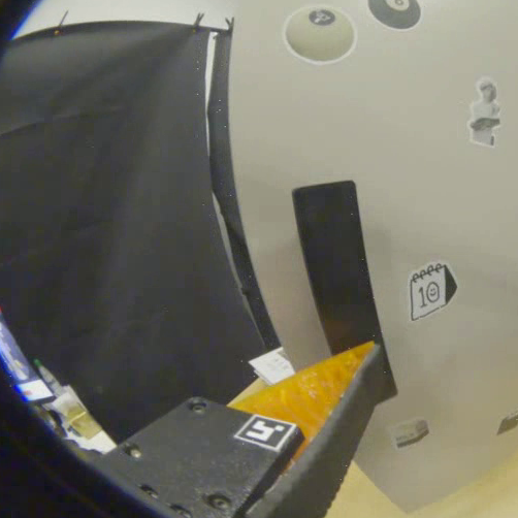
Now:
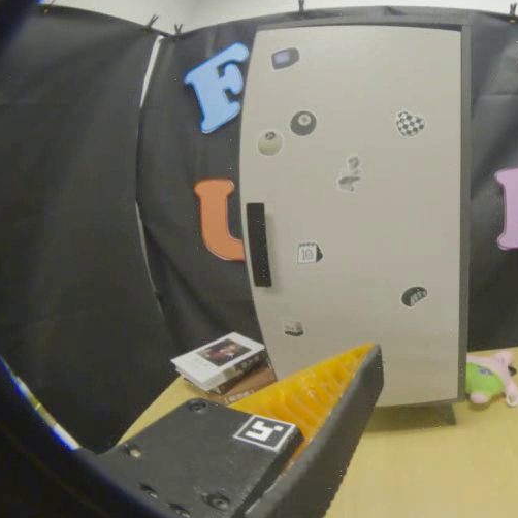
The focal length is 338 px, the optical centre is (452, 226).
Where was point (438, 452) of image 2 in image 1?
out of view
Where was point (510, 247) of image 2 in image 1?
out of view
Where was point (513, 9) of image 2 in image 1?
out of view
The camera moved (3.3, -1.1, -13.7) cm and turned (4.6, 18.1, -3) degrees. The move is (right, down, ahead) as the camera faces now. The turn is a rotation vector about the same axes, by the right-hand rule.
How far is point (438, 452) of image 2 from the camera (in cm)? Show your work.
Same point in image 1: out of view, so can't triangulate
Estimated depth ≈ 55.3 cm
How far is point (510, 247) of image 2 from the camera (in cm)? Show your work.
Same point in image 1: out of view, so can't triangulate
Estimated depth ≈ 115.0 cm
